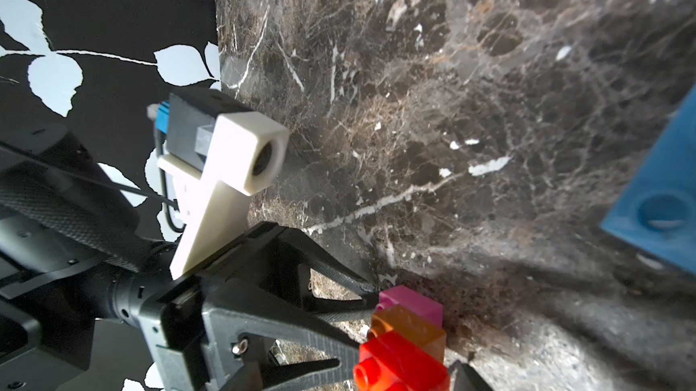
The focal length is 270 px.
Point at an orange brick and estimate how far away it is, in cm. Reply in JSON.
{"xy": [396, 318], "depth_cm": 12.8}
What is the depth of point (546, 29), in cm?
10.0
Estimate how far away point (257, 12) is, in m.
0.342
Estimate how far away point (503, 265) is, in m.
0.120
